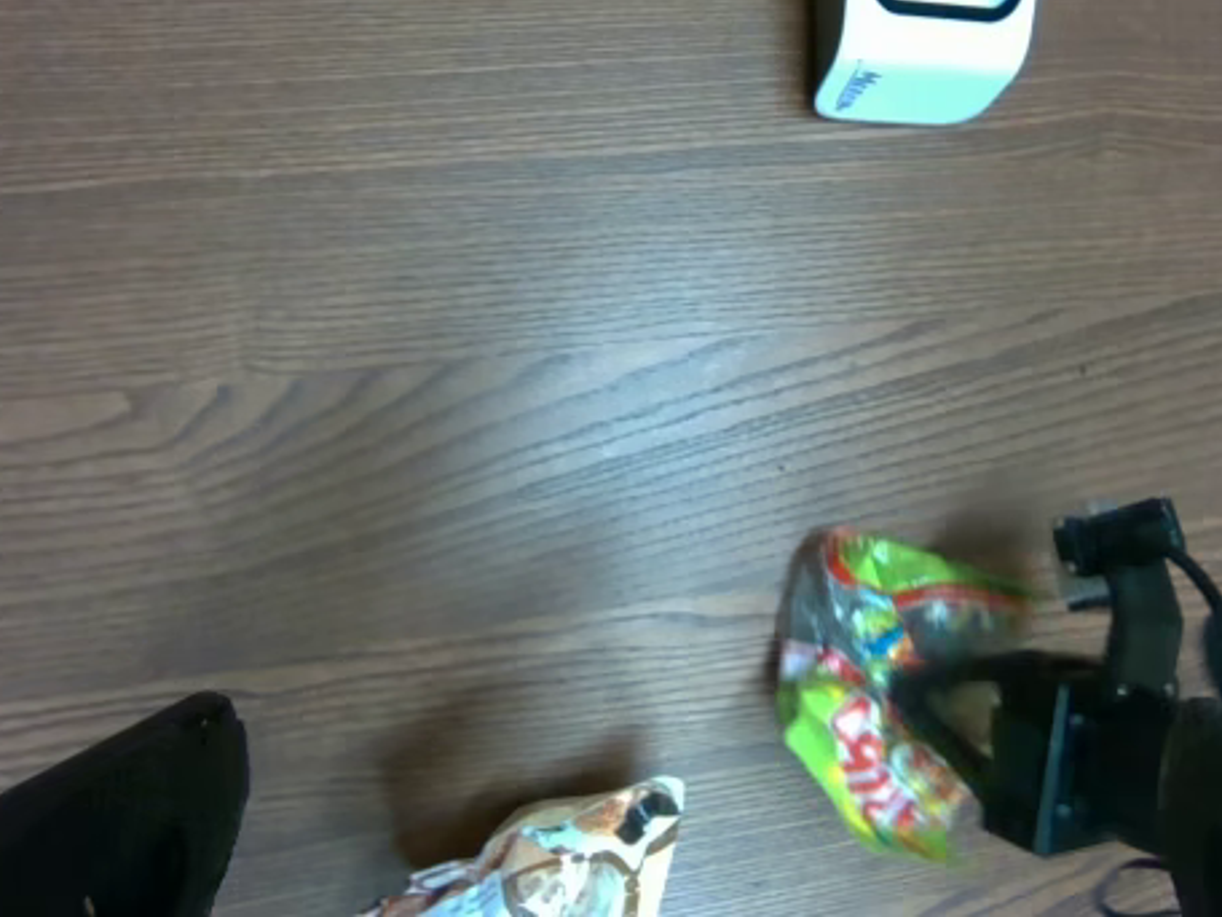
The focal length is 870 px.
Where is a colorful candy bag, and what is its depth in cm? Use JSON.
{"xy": [893, 609], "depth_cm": 40.8}
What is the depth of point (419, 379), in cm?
39.3
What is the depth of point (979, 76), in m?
0.39
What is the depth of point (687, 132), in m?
0.42
